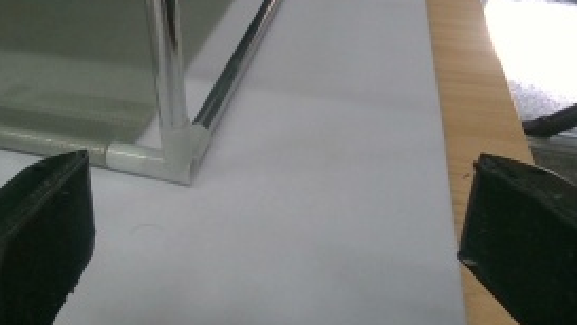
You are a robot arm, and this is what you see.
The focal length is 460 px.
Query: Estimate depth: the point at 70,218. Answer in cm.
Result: 8.1
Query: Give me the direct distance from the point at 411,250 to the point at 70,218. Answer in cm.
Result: 11.8
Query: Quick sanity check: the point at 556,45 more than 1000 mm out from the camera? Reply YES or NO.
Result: YES
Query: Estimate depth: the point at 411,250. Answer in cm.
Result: 16.4
